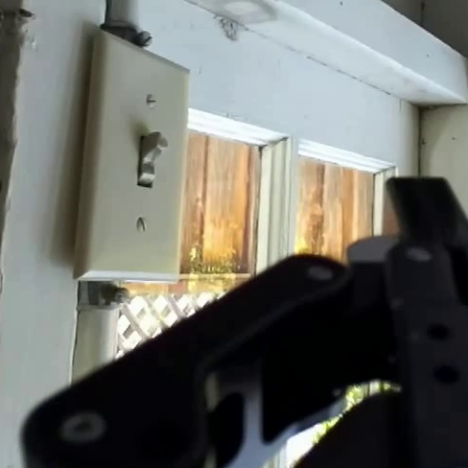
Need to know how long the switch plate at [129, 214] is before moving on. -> 4.4 inches.
